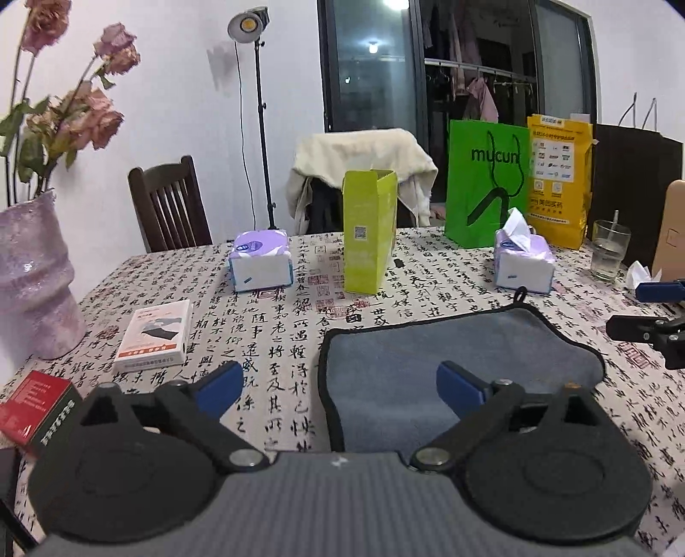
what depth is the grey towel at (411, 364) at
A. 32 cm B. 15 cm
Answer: A. 32 cm
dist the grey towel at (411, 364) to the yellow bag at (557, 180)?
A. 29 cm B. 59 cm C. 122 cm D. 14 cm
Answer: B. 59 cm
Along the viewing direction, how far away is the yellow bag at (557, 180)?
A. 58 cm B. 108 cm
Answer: A. 58 cm
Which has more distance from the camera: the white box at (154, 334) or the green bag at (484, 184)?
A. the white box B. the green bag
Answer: B. the green bag
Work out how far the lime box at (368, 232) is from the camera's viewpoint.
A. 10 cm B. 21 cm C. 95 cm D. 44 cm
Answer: D. 44 cm
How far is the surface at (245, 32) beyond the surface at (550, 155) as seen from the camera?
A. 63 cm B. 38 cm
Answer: A. 63 cm
